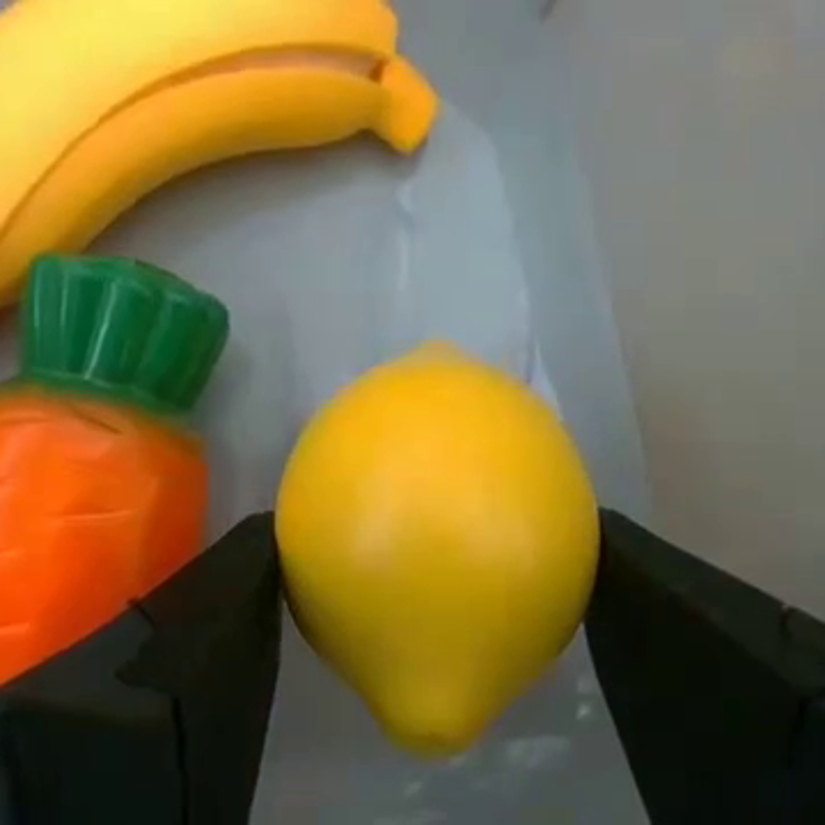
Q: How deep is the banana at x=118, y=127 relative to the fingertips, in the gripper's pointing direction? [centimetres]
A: Looks like 2.3 centimetres.
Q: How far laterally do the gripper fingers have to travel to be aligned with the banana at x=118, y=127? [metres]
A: 0.047 metres left or so.
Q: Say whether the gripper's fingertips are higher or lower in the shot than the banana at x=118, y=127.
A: The gripper's fingertips are lower in the shot.
